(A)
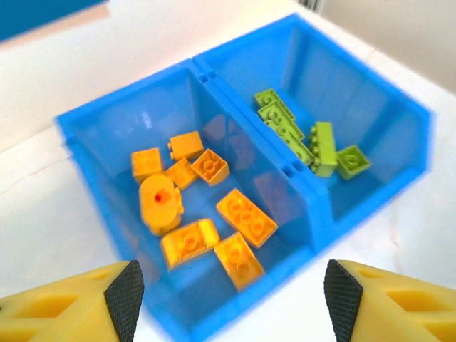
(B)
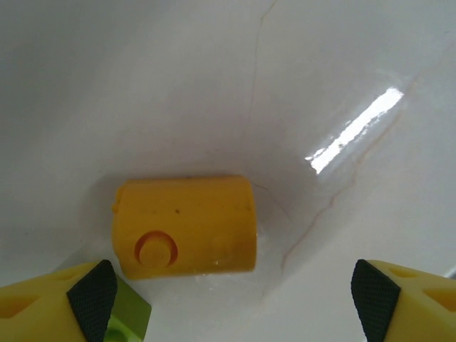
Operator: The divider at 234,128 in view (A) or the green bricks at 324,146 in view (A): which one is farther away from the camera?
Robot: The green bricks.
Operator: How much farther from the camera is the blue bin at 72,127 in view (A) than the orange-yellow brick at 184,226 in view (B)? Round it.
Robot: 7 in.
